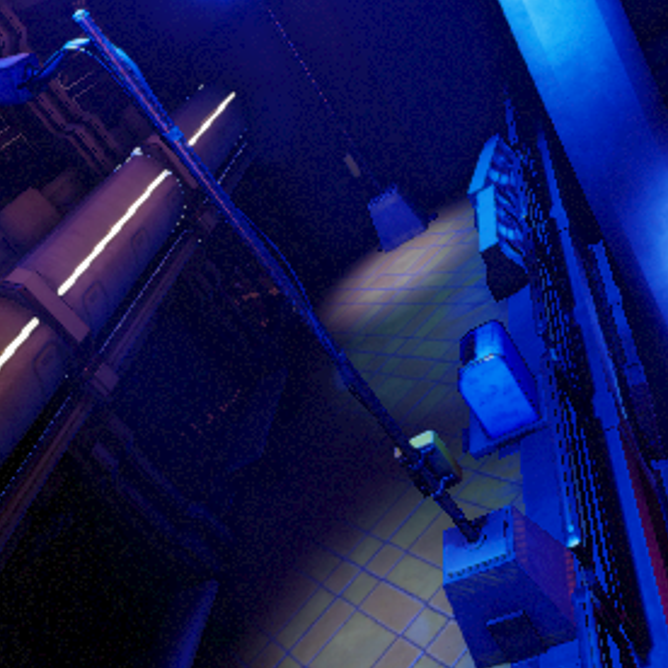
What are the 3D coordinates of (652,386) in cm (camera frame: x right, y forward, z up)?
(648, 1549, -113)

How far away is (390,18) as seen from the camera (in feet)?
57.3

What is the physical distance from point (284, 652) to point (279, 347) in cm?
783

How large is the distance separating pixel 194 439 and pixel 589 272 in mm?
6953

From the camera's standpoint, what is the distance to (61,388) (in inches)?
380

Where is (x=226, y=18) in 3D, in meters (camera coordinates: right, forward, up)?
(-2.10, 17.31, 6.09)

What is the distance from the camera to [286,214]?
19.1 m

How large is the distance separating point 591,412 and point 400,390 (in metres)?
4.37

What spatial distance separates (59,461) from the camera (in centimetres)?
969

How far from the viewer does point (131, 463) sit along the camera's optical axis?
1062 centimetres

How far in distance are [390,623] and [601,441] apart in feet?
9.64

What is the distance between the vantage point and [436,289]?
1445cm

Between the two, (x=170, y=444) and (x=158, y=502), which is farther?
(x=170, y=444)

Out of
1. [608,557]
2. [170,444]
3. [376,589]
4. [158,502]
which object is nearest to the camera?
[608,557]

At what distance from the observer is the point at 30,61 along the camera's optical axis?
5.35 meters

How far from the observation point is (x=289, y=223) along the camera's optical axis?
1917 cm

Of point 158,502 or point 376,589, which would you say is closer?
point 376,589

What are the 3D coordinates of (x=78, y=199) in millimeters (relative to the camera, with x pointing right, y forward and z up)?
(-3947, 12987, 1937)

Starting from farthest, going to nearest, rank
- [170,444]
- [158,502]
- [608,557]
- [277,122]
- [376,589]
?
[277,122] > [170,444] > [158,502] > [376,589] > [608,557]

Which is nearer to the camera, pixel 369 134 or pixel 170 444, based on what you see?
pixel 170 444

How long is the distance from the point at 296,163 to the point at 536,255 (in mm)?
10146

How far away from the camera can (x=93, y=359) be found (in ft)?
32.3

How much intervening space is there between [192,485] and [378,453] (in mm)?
3206
